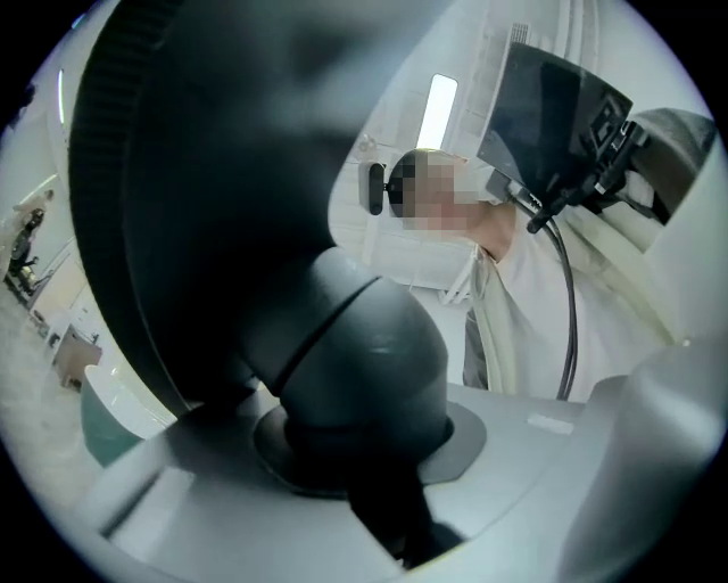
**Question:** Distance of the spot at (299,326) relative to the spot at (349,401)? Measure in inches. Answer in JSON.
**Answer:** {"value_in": 1.1}

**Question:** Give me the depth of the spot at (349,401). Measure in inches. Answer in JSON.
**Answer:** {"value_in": 2.0}

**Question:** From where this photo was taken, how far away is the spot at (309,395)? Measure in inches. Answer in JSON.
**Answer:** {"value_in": 2.0}

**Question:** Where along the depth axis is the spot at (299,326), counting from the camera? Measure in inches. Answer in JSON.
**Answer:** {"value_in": 2.0}

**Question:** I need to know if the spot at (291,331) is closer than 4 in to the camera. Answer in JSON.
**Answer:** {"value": true}

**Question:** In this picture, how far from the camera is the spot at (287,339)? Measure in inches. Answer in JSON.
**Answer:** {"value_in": 2.0}

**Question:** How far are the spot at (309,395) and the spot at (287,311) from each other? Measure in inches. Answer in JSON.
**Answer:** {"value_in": 1.1}

